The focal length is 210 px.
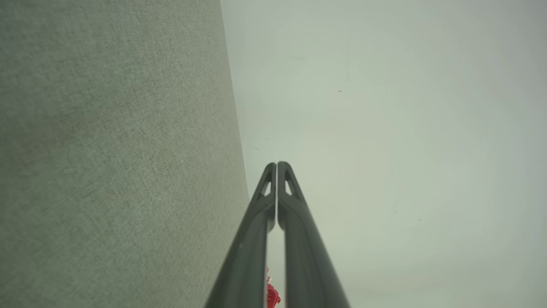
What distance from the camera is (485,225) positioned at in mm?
543

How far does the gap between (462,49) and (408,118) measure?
153mm

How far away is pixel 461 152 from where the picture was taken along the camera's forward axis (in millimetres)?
455

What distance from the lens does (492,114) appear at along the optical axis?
41.4cm

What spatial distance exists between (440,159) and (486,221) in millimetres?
263

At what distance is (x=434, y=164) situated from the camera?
0.48 m

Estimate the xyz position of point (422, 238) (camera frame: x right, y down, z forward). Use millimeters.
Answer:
(420, 211, 575)

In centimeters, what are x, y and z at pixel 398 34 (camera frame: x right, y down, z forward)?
(23.2, -23.9, 37.7)

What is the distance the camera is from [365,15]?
1.228ft

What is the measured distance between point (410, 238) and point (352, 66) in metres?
0.50

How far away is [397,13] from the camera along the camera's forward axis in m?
0.37

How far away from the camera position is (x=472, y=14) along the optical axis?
356 mm

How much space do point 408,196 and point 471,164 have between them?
6.04 inches

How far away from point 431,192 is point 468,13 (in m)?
0.38

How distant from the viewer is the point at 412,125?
0.44 m

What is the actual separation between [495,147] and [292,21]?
525 millimetres

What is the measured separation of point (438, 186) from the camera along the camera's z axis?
502 mm

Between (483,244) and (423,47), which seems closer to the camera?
(423,47)

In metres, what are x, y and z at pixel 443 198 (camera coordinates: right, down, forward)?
(0.431, 0.088, 0.516)
